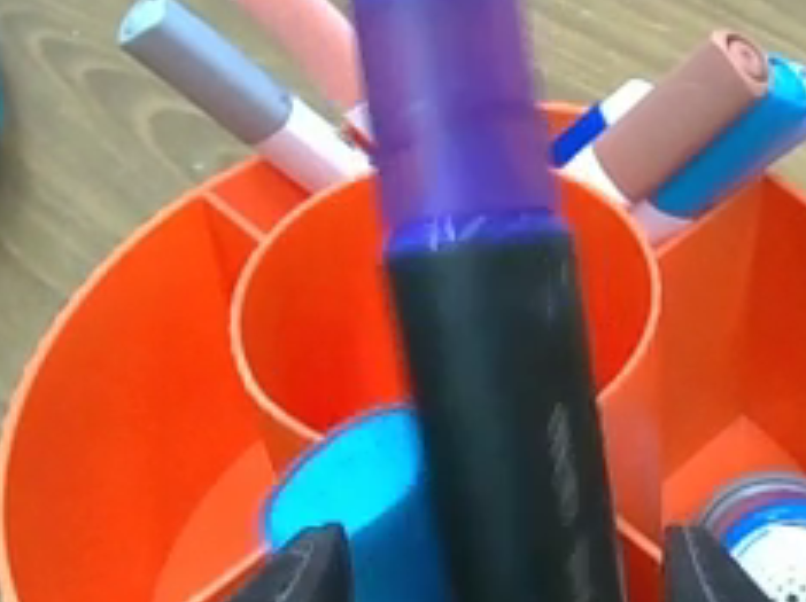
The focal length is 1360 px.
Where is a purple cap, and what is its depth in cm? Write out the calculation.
Location: (435, 5)
Opposite edges: (366, 92), (530, 68)
Size in pixels = √((530 − 366)² + (92 − 68)²) = 166 px
Real size ≈ 1.7 cm
Distance from the camera = focal length × real size / size in pixels = 1360 × 1.7 / 166 = 13.9 cm
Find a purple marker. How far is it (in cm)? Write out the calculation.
Location: (483, 263)
Opposite edges: (423, 423), (592, 390)
Size in pixels = √((592 − 423)² + (423 − 390)²) = 172 px
Real size ≈ 1.8 cm
Distance from the camera = focal length × real size / size in pixels = 1360 × 1.8 / 172 = 14.2 cm
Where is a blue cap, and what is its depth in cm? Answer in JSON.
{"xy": [359, 479], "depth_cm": 15.4}
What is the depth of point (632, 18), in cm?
43.9
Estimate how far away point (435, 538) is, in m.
0.149
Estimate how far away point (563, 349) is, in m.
0.141
